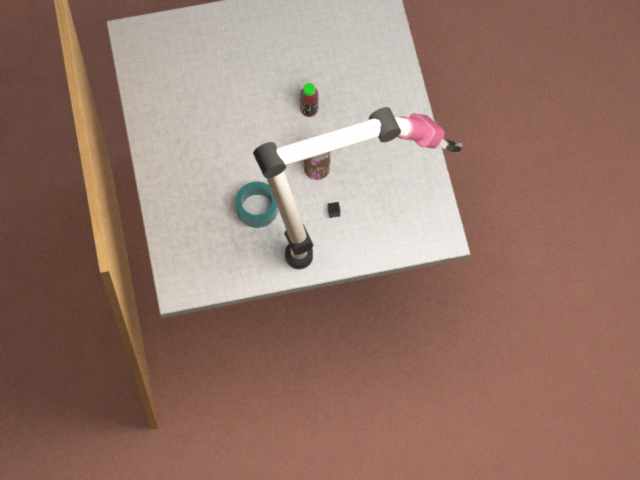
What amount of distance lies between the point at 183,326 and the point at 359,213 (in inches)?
40.43

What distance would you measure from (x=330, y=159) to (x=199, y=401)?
40.81 inches

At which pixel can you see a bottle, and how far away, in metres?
(309,100), 3.964 metres

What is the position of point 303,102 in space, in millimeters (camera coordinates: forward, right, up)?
(3978, -42, 347)

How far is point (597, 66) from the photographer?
5124 millimetres

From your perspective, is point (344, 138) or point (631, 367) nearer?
point (344, 138)

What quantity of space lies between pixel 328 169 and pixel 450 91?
48.84 inches

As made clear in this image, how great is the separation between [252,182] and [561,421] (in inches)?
52.65

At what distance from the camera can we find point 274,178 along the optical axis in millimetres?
3367

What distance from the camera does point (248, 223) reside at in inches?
153.72

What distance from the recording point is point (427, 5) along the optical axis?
520.9cm

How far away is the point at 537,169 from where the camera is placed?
4978mm

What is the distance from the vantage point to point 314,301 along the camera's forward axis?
480.0 centimetres

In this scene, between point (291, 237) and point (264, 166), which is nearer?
point (264, 166)

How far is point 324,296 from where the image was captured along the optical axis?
4806 millimetres

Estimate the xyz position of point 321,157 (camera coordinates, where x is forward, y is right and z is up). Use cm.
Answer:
(386.1, 0.4, 20.2)

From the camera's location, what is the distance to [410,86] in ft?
13.377

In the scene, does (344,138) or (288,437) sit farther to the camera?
(288,437)
